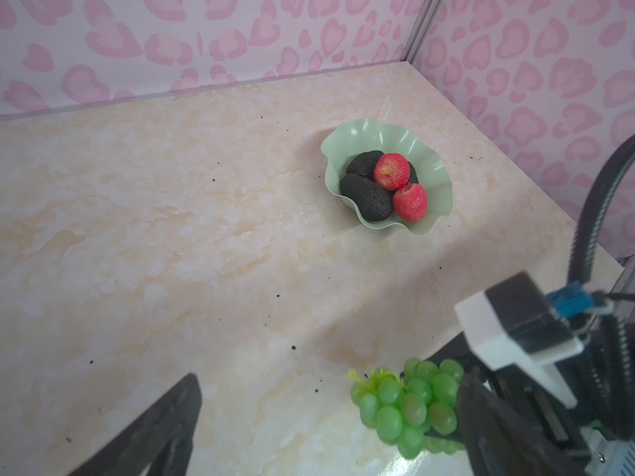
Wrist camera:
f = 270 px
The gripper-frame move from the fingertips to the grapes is 5.8 cm to the right, 10.3 cm down and 6.1 cm forward.
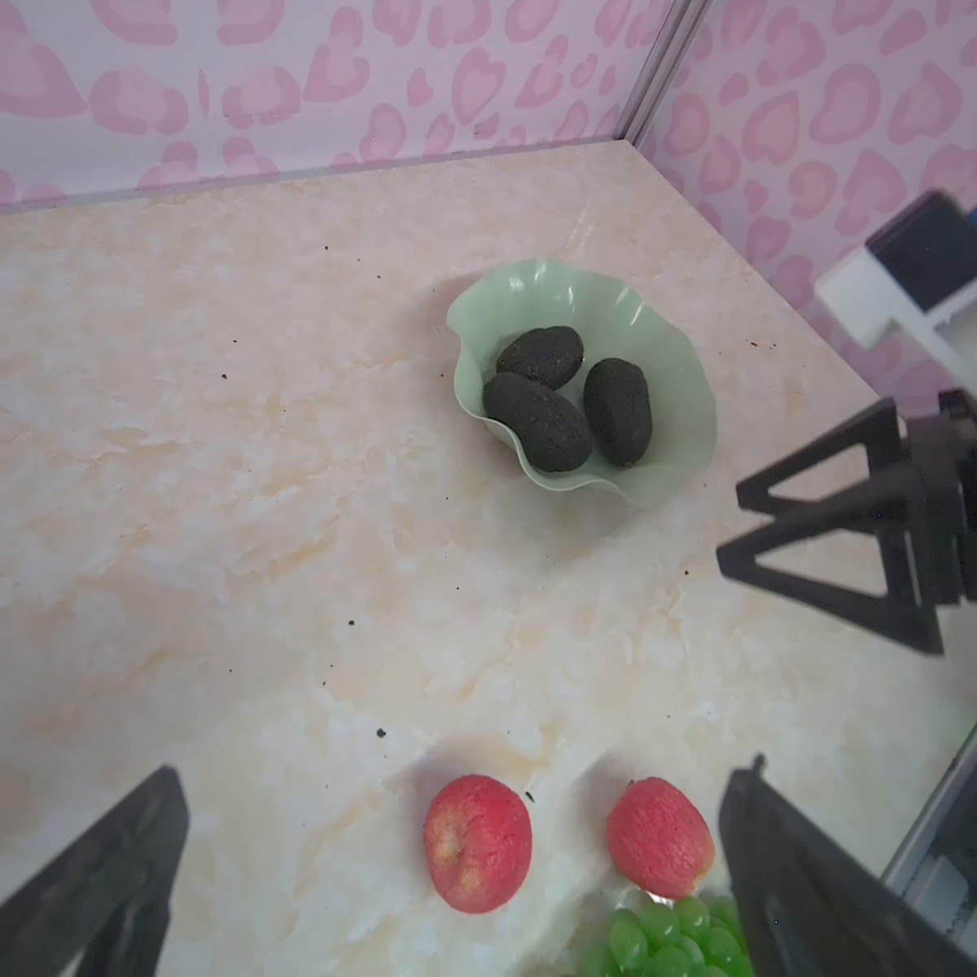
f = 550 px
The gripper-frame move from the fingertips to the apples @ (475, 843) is 1.4 cm to the right, 16.9 cm down and 9.9 cm forward.
